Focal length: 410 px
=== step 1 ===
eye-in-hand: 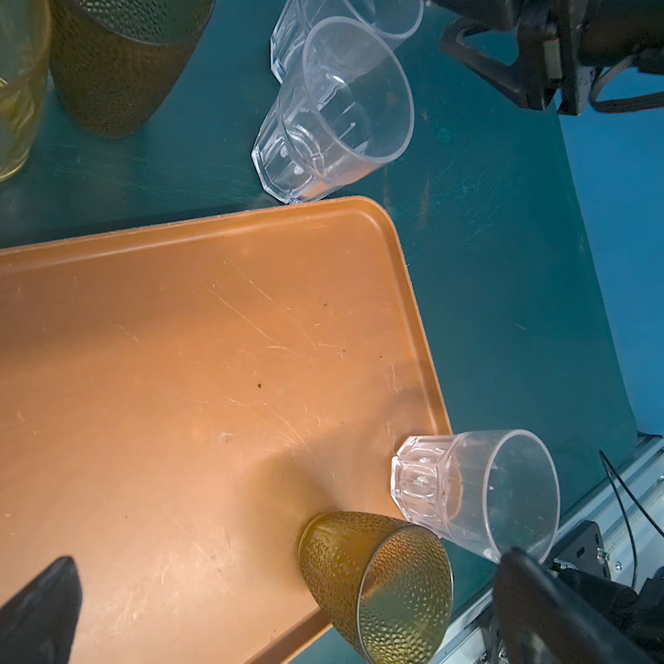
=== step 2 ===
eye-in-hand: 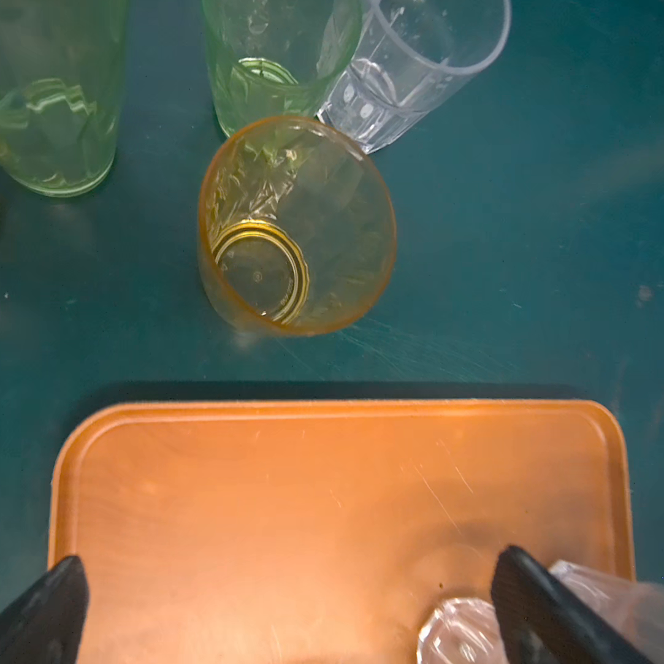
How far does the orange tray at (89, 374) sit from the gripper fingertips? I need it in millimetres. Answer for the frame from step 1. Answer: Approximately 181 mm
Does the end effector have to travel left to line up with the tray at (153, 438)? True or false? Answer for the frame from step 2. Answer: True
